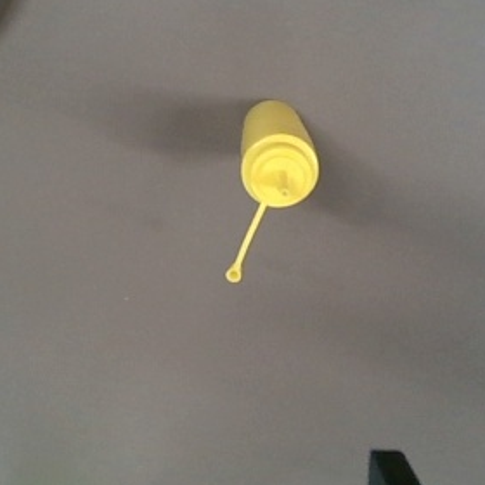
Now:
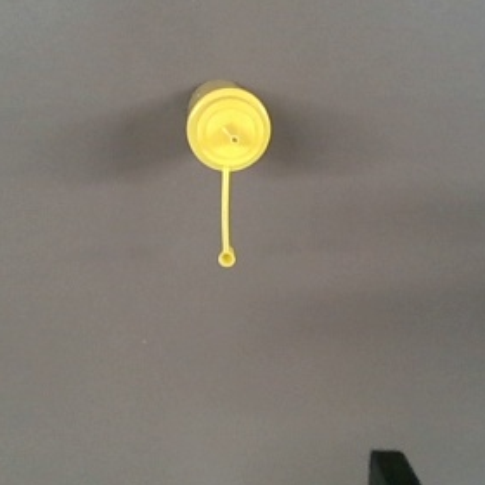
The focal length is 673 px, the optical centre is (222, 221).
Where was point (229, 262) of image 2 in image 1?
[235, 278]
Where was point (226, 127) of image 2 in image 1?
[279, 173]
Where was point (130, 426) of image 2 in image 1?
[85, 363]
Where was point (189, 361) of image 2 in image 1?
[158, 328]
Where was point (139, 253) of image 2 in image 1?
[152, 222]
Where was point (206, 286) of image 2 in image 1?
[199, 272]
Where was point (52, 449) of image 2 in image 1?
[10, 356]
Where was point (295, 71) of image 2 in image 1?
[352, 121]
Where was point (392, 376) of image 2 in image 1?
[326, 406]
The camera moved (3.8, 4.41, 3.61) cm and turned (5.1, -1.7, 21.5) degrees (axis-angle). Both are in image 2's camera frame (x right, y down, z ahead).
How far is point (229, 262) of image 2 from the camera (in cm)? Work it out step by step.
Match in image 1: (235, 278)
Lens distortion: small
With the camera's turn undone = (235, 278) rotated by (-5.1, 1.7, -21.5) degrees = (286, 325)
Disparity in y = 325 - 262 = 63 px
Pixels from centre = 325 - 221 = 104 px
Depth = (focal length * move down - pixels from centre * move ahead) / disparity = (673 * 4.41 - 104 * 3.61) / 63 = (2967.93 - 375.44) / 63 = 2592.49 / 63 = 41.2 cm
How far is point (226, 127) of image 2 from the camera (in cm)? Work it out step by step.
Match in image 1: (279, 173)
Lens distortion: small
With the camera's turn undone = (279, 173) rotated by (-5.1, 1.7, -21.5) degrees = (288, 210)
Disparity in y = 210 - 127 = 83 px
Pixels from centre = 210 - 221 = -11 px
Depth = (focal length * move down - pixels from centre * move ahead) / disparity = (673 * 4.41 - (-11) * 3.61) / 83 = (2967.93 - (-39.71)) / 83 = 3007.64 / 83 = 36.2 cm
